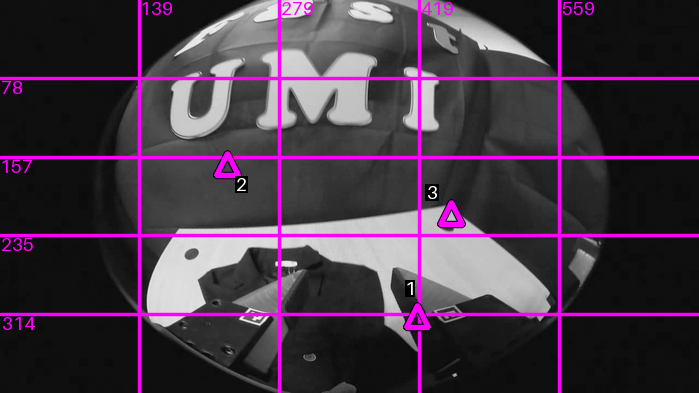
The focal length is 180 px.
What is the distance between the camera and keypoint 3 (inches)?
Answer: 25.8 inches, roughly.
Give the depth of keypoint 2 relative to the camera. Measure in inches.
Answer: I'd say 16.0 inches.
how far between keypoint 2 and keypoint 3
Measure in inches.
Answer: Roughly 33.8 inches.
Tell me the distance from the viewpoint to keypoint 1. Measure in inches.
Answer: Looks like 2.7 inches.
